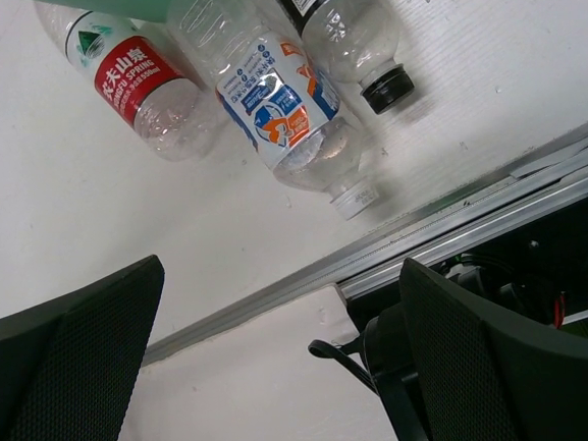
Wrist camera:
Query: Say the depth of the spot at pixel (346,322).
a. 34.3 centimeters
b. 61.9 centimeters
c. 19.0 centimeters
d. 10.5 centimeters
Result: a
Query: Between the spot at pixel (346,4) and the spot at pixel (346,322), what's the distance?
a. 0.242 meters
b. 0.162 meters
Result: a
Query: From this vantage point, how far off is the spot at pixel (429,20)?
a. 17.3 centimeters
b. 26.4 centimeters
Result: b
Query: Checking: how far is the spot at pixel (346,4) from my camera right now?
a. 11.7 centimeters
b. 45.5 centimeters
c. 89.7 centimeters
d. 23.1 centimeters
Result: d
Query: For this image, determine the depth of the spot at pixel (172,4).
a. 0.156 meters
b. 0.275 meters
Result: b
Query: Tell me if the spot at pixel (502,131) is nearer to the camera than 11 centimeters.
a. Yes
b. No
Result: b
